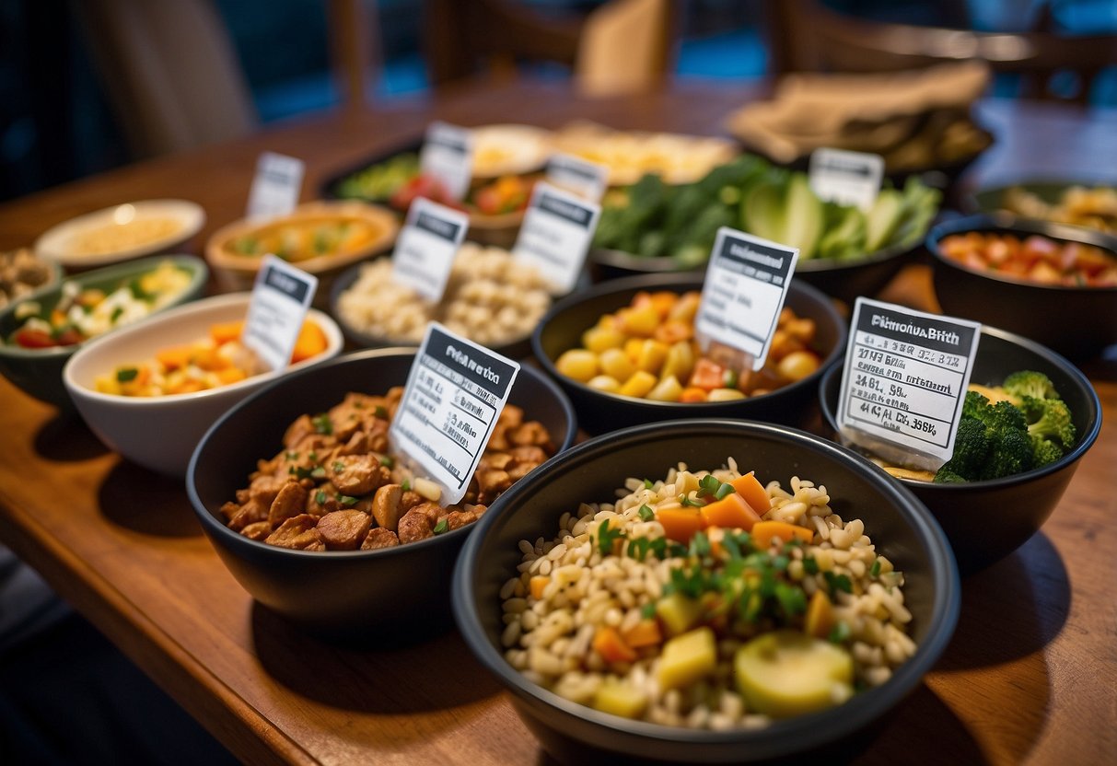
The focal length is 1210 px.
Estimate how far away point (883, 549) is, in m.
0.476
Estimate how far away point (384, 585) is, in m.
0.479
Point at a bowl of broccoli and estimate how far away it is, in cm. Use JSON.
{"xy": [1002, 446], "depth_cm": 49.8}
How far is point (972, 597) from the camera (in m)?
0.513
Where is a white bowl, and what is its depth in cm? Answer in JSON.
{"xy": [169, 413], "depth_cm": 59.9}
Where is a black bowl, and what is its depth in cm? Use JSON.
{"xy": [357, 573], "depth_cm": 47.4}
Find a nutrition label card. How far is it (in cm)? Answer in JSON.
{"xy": [451, 408], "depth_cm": 54.5}
